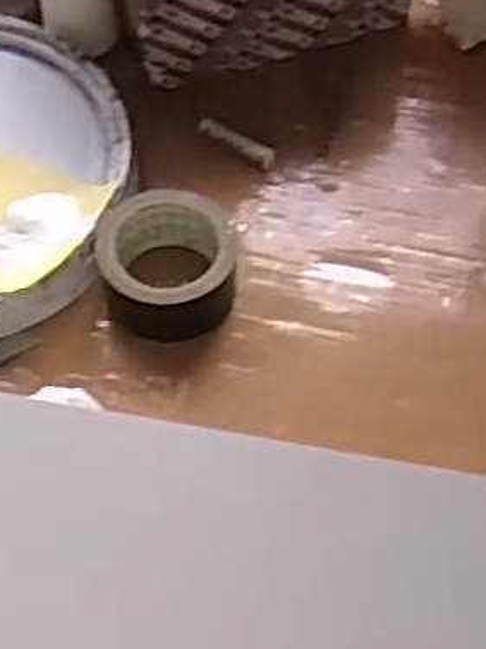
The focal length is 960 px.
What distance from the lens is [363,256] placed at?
2.480 ft

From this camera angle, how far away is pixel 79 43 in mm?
842

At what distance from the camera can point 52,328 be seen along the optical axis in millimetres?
722

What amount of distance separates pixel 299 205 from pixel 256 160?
5.3cm

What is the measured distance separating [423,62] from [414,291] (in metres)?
0.245

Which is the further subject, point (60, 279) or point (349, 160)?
point (349, 160)

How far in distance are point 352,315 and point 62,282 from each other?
8.61 inches

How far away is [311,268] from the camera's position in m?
0.763

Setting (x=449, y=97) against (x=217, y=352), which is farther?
(x=449, y=97)

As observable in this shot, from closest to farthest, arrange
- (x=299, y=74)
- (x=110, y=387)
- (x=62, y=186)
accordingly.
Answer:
1. (x=110, y=387)
2. (x=62, y=186)
3. (x=299, y=74)

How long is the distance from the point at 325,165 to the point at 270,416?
9.45 inches

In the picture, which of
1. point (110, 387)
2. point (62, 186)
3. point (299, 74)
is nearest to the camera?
point (110, 387)

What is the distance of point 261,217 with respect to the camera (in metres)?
0.790

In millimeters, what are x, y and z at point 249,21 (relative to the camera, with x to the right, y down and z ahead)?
(5, -238, 815)

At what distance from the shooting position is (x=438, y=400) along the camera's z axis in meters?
0.703

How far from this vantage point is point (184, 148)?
0.823 metres

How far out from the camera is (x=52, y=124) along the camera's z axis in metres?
0.802

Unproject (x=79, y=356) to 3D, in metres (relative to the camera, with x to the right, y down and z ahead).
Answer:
(-0.121, 0.025, 0.711)

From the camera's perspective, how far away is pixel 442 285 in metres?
0.746

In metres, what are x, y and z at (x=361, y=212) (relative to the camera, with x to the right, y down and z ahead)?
(0.093, -0.086, 0.788)

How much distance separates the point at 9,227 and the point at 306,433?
27.4 centimetres

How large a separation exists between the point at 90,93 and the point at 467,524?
574 millimetres

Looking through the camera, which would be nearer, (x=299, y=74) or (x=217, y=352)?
(x=217, y=352)
